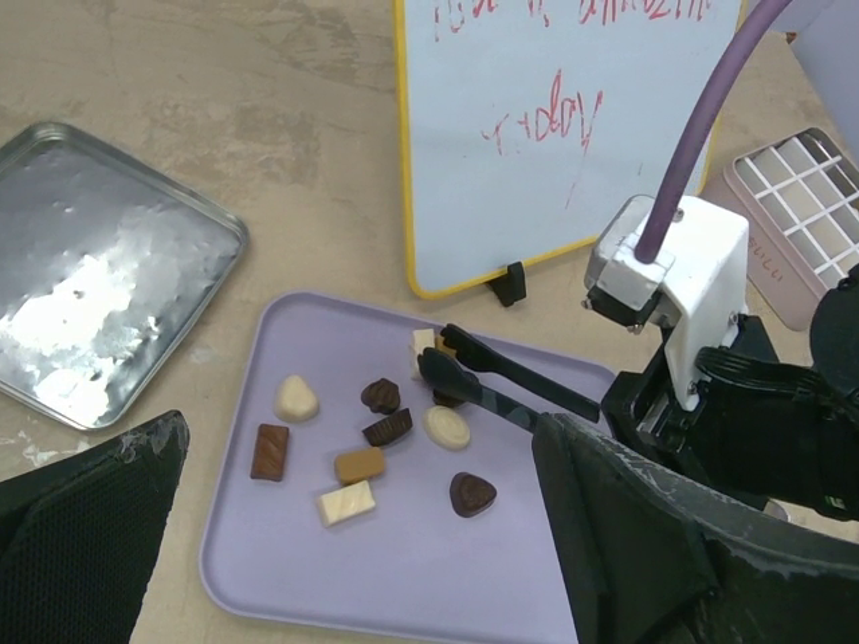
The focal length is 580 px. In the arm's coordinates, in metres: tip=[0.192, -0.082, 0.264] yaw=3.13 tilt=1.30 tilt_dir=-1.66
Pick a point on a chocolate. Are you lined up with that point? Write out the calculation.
Chocolate: at (388, 430)
Where the gripper would land if lowered vertically: (286, 537)
Offset right in the image ≈ 0.062 m
Offset up in the image ≈ 0.070 m
Image right, in the arm's axes = (cos(yaw), sin(yaw)) = (cos(3.13), sin(3.13)) = (-1.000, 0.012)
Image up, in the arm's axes = (-sin(yaw), cos(yaw)) = (-0.012, -1.000)
Move = offset right × image right + offset up × image up = 0.062 × (-1.000, 0.012) + 0.070 × (-0.012, -1.000) = (-0.063, -0.069) m
Target = tip + move = (0.192, -0.082) + (-0.063, -0.069) = (0.129, -0.151) m
Distance to move = √((-0.063)² + (-0.069)²) = 0.093 m
Lined up (within 0.02 m)? 0.093 ≥ 0.02, so no
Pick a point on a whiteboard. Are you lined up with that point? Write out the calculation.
Whiteboard: at (550, 86)
Where the gripper would land if lowered vertically: (286, 537)
Offset right in the image ≈ 0.151 m
Offset up in the image ≈ 0.296 m
Image right, in the arm's axes = (cos(yaw), sin(yaw)) = (cos(3.13), sin(3.13)) = (-1.000, 0.012)
Image up, in the arm's axes = (-sin(yaw), cos(yaw)) = (-0.012, -1.000)
Move = offset right × image right + offset up × image up = 0.151 × (-1.000, 0.012) + 0.296 × (-0.012, -1.000) = (-0.155, -0.294) m
Target = tip + move = (0.192, -0.082) + (-0.155, -0.294) = (0.037, -0.376) m
Distance to move = √((-0.155)² + (-0.294)²) = 0.332 m
Lined up (within 0.02 m)? 0.332 ≥ 0.02, so no
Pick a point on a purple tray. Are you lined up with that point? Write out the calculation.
Purple tray: at (420, 573)
Where the gripper would land if lowered vertically: (286, 537)
Offset right in the image ≈ 0.089 m
Offset up in the image ≈ -0.021 m
Image right, in the arm's axes = (cos(yaw), sin(yaw)) = (cos(3.13), sin(3.13)) = (-1.000, 0.012)
Image up, in the arm's axes = (-sin(yaw), cos(yaw)) = (-0.012, -1.000)
Move = offset right × image right + offset up × image up = 0.089 × (-1.000, 0.012) + (-0.021) × (-0.012, -1.000) = (-0.089, 0.022) m
Target = tip + move = (0.192, -0.082) + (-0.089, 0.022) = (0.103, -0.060) m
Distance to move = √((-0.089)² + 0.022²) = 0.092 m
Lined up (within 0.02 m)? 0.092 ≥ 0.02, so no
